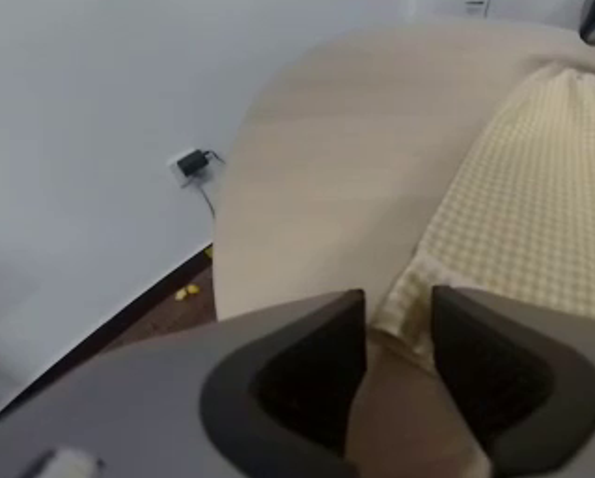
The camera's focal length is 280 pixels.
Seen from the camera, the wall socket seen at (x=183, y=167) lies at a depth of 0.759 metres.
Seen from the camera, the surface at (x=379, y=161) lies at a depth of 0.173 metres.
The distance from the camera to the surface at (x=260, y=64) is 0.700 metres.
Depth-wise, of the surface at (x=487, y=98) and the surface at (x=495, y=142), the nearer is the surface at (x=495, y=142).
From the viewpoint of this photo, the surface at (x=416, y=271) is 0.123 metres away.
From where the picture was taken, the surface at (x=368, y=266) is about 0.133 metres away.
